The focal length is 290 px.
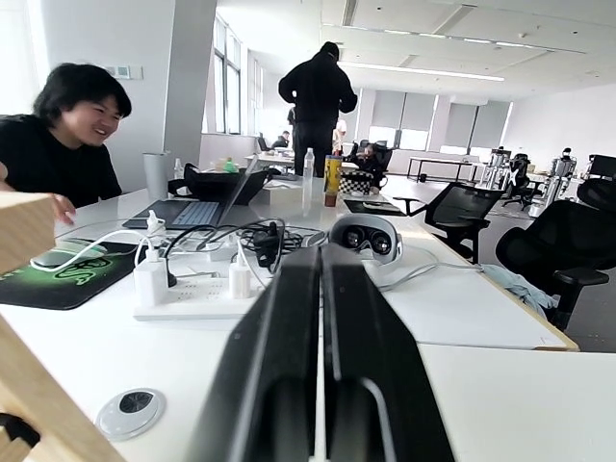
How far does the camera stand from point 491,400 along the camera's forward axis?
1.082ft

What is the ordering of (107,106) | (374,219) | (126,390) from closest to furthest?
(126,390), (374,219), (107,106)

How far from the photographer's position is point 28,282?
0.493 meters

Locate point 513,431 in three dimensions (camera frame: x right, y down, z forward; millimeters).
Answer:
(201, 190, 293)

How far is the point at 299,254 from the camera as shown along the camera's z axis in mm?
83

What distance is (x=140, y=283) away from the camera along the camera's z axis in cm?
41.0

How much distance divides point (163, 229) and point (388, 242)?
589 mm

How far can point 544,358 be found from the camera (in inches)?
15.95

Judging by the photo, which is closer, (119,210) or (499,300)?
(499,300)

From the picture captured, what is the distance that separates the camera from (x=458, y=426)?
29.6cm

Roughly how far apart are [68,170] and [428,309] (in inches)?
45.71

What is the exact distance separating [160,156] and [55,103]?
32.4cm

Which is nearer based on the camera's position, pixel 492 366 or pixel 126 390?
pixel 126 390

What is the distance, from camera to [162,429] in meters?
0.269

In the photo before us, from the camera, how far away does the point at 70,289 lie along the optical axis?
486 millimetres

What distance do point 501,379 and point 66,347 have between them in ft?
1.762

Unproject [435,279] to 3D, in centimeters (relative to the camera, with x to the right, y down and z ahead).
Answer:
(26.4, 7.8, 63.5)

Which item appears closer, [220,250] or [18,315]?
[18,315]

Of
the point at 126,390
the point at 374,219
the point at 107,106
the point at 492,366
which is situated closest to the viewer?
the point at 126,390

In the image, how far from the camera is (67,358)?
13.40 inches

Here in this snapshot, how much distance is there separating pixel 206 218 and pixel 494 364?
818mm

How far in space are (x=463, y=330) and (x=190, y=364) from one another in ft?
1.310

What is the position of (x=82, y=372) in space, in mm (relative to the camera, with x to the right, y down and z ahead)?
(-257, 144, 324)
